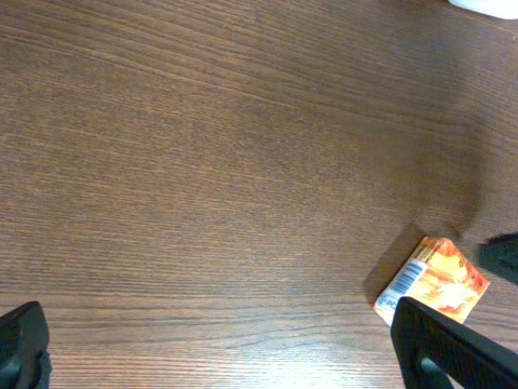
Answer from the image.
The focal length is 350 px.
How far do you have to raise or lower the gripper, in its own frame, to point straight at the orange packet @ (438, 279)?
Down by 90 mm

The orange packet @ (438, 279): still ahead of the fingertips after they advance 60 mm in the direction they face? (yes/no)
Yes

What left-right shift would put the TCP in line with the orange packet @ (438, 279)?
Right by 156 mm

